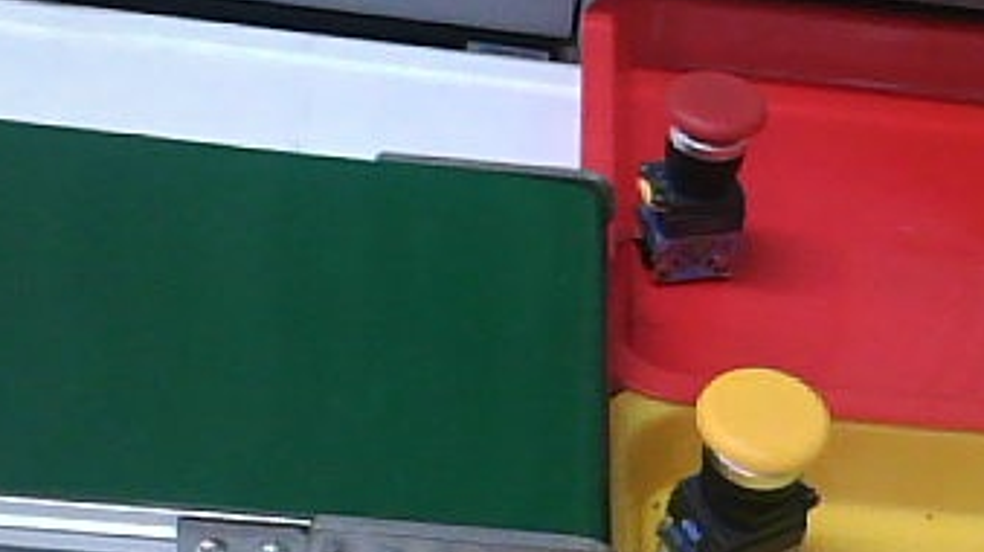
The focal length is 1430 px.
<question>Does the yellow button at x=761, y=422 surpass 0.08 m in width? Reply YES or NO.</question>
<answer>NO.</answer>
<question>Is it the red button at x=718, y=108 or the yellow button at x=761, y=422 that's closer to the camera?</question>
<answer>yellow button</answer>
